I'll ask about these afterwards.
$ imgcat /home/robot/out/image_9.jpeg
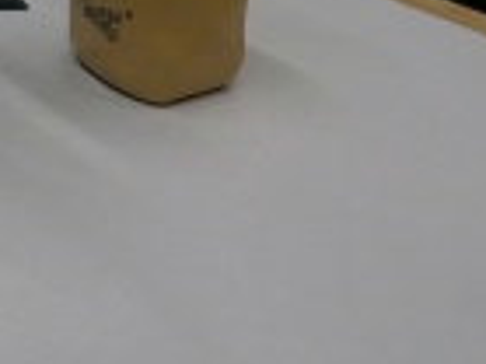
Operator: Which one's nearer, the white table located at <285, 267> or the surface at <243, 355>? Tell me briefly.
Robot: The surface at <243, 355> is closer to the camera.
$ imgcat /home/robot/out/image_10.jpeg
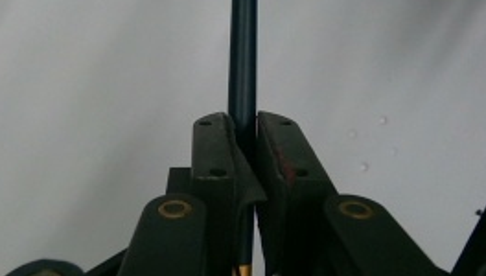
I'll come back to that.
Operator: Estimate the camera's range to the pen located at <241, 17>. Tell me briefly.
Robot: About 0.087 meters.
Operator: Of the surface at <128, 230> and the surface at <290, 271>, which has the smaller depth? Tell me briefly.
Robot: It's the surface at <290, 271>.
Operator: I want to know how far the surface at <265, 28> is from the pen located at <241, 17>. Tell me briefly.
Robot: My estimate is 0.095 meters.
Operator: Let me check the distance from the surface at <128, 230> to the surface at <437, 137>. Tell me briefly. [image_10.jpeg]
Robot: Close to 0.142 meters.
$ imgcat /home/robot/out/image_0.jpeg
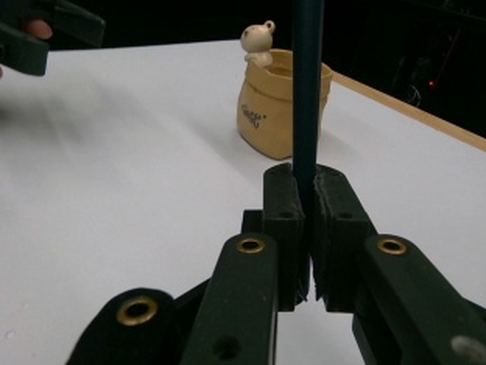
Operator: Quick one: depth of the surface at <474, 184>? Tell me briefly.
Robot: It's about 0.301 meters away.
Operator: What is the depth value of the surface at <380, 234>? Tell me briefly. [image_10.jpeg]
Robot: About 0.066 meters from the camera.
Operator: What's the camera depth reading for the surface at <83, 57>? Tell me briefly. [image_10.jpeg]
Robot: Approximately 0.170 meters.
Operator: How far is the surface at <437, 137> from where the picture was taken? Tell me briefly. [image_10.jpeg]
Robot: It's 0.187 meters away.
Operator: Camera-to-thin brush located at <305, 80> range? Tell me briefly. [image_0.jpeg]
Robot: Roughly 0.083 meters.
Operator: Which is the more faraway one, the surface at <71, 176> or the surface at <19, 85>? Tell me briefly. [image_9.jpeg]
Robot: The surface at <19, 85> lies farther out.
